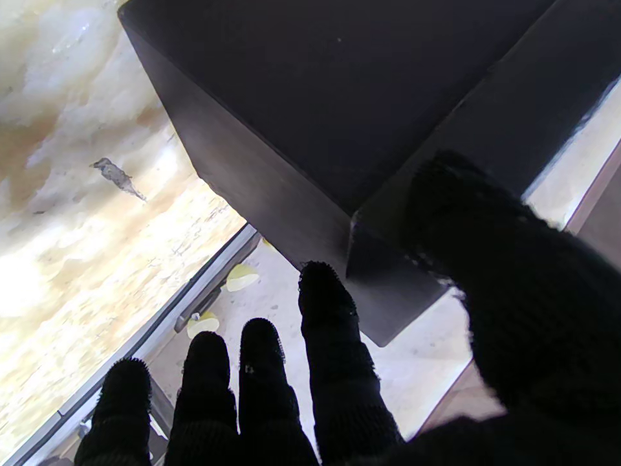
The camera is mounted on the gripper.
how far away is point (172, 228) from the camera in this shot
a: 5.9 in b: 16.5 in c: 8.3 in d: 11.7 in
d
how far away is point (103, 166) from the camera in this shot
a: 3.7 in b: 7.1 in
b
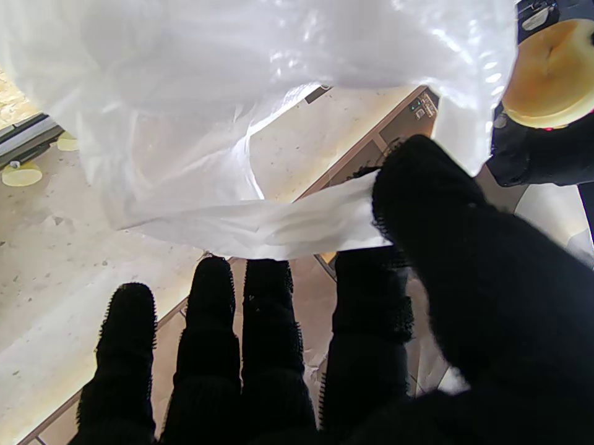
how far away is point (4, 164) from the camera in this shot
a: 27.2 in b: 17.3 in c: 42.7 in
b
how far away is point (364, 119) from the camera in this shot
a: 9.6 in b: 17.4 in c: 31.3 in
c
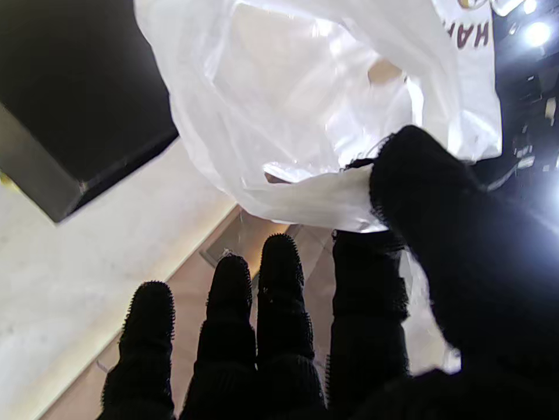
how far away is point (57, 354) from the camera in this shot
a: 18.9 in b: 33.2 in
a
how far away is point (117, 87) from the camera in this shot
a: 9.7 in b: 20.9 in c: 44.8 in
a
